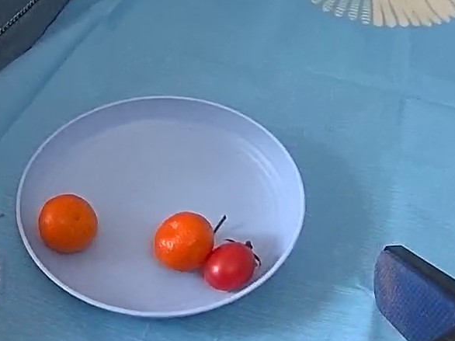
Q: At the same range, which of the plate near (144, 159) or the small orange fruit near (66, 219) would return fewer points to a depth camera? Return JSON.
A: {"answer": "the small orange fruit"}
Q: Claim one says the plate near (144, 159) is the smaller object; claim two says the small orange fruit near (66, 219) is the smaller object. Which is right, claim two or claim one? Return JSON.
A: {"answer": "claim two"}
Q: If a robot misplaced the red cherry tomato near (230, 268) onto the small orange fruit near (66, 219)'s location, which direction in the image fixes it, right or left? Return JSON.
A: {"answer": "right"}
Q: Would rotating the camera to the left push the plate near (144, 159) further from the centre of view? Return JSON.
A: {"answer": "no"}
Q: If every pixel's x were replaced by width minus x, which side would the plate near (144, 159) land on, left or right? Return JSON.
A: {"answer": "right"}
Q: To nest the small orange fruit near (66, 219) onto the red cherry tomato near (230, 268), which horizontal direction must the small orange fruit near (66, 219) move as the camera sees it: right or left? Return JSON.
A: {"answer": "right"}
